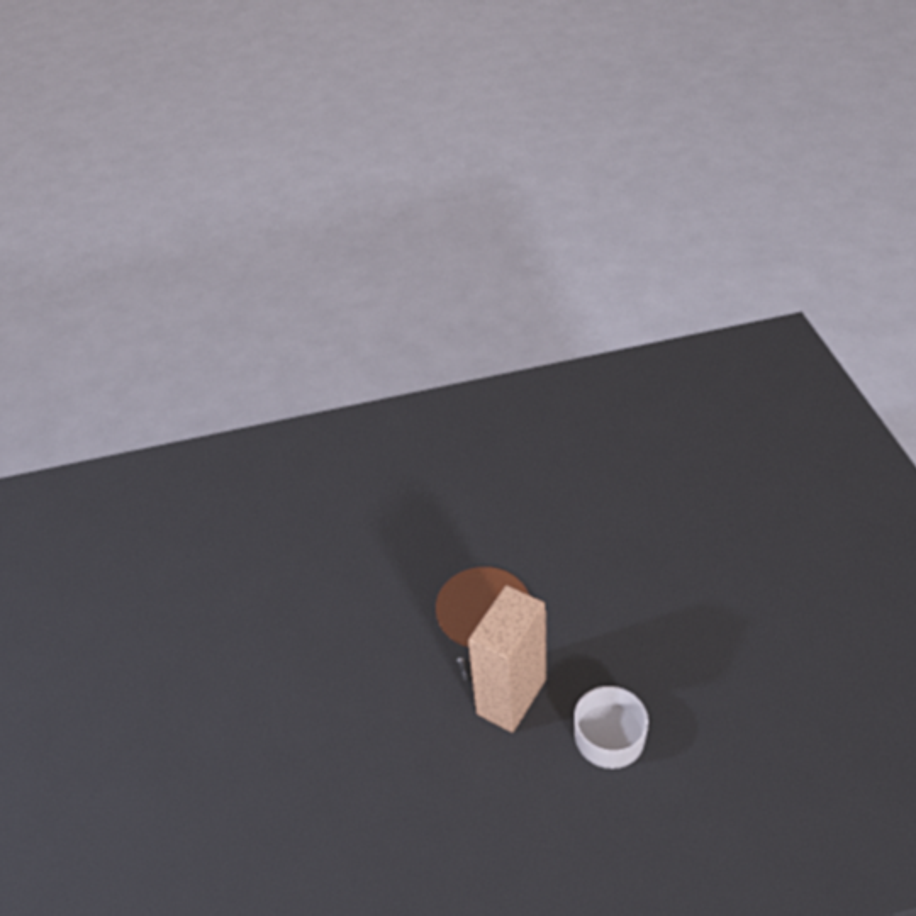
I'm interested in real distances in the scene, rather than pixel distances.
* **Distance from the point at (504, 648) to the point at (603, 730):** 14 centimeters
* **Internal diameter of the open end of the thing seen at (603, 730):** 6 centimeters
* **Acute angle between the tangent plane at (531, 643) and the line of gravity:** 0 deg
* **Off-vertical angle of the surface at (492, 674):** 0 deg
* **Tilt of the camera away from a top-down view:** 43 deg
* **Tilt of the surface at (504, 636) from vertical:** 90 deg
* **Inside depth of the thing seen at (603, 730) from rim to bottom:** 3 centimeters
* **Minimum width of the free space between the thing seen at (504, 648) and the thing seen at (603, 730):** 4 centimeters
